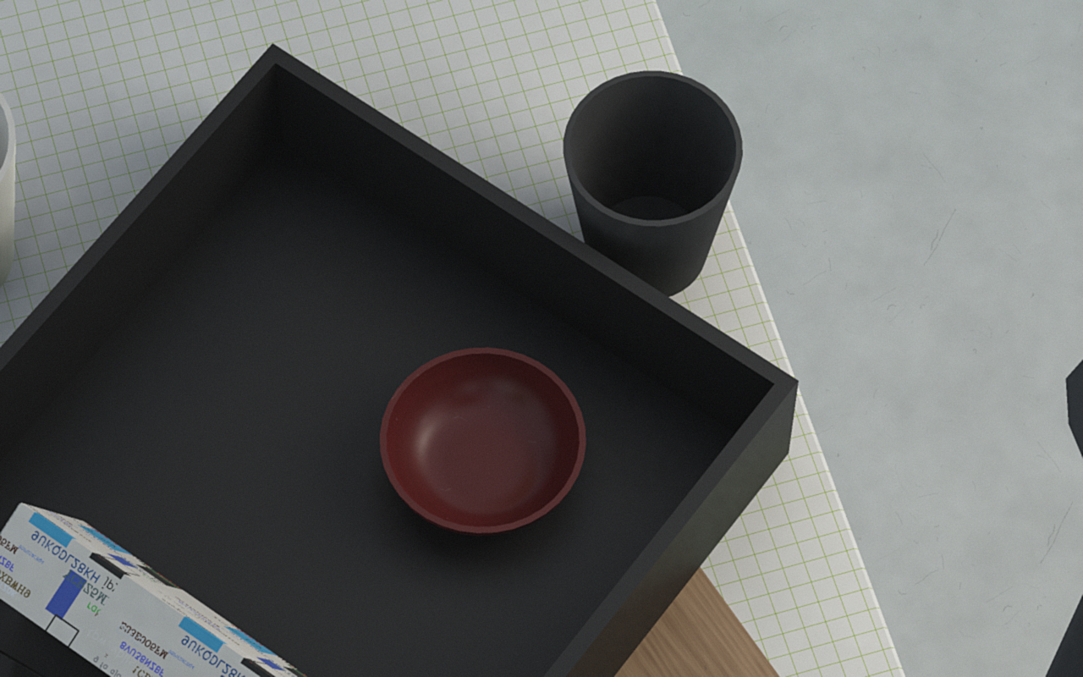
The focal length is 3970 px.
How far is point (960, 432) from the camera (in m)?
2.770
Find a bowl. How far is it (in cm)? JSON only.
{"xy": [482, 441], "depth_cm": 184.9}
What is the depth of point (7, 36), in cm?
195.8
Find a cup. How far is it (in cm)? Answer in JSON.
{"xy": [652, 173], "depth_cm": 189.9}
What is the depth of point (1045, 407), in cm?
277.9
